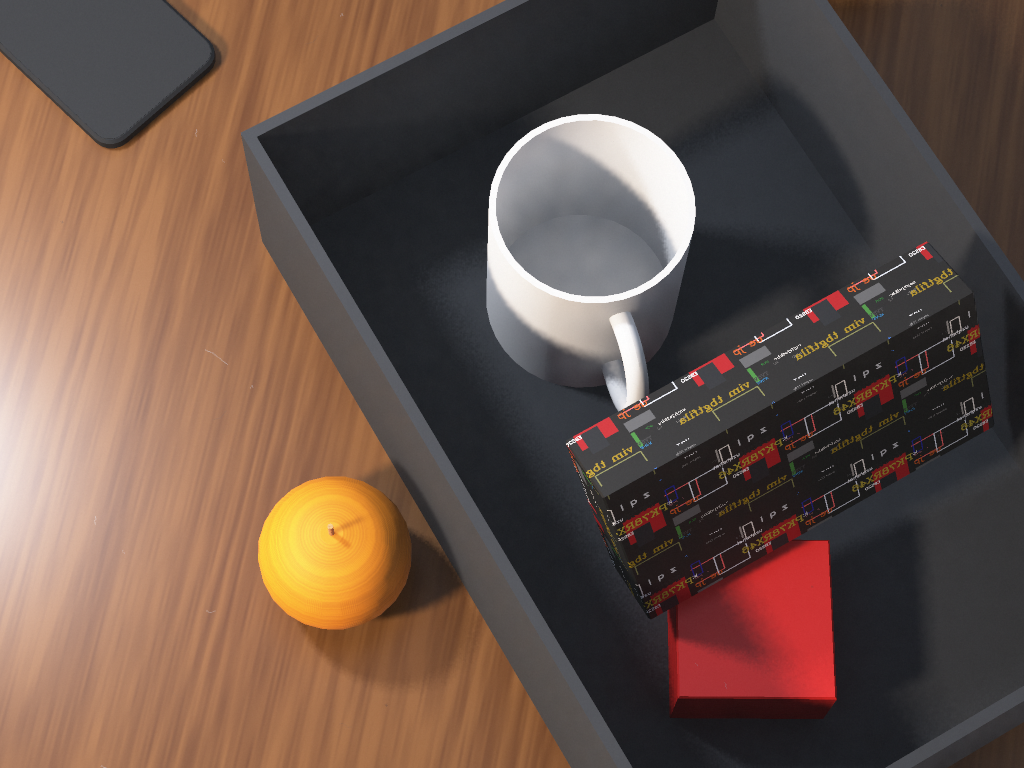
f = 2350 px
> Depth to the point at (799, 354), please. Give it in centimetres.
97.5 centimetres
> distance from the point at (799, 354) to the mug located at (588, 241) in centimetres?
19.1 centimetres
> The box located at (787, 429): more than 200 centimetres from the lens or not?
nope
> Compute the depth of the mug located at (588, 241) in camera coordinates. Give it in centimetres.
113.7 centimetres
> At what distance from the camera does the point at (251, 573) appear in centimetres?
108.5 centimetres
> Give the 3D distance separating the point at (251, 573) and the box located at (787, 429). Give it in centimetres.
26.7 centimetres
